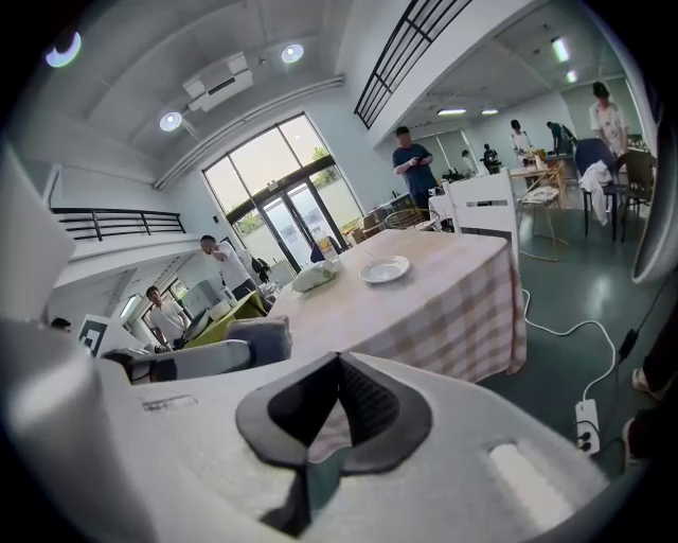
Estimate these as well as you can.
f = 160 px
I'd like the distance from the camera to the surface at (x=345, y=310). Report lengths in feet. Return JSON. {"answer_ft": 1.2}
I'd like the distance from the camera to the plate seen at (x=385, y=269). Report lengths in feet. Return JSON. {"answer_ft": 1.4}
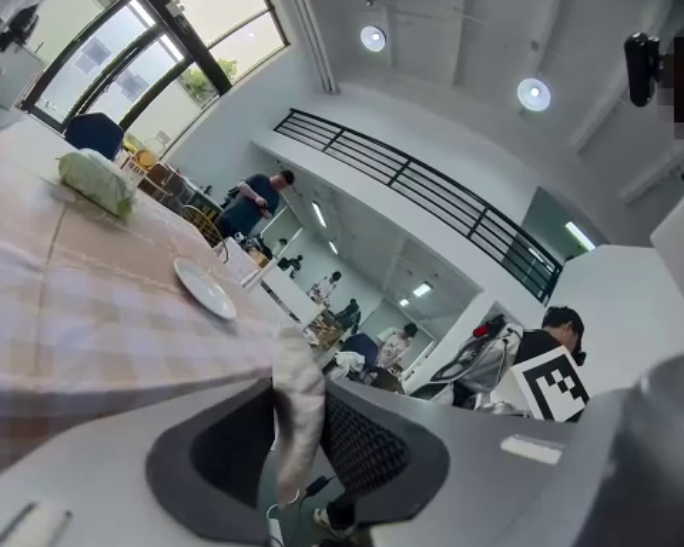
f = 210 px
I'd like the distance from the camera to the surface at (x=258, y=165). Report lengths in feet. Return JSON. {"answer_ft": 14.6}
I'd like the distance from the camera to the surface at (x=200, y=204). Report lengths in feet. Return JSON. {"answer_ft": 9.4}
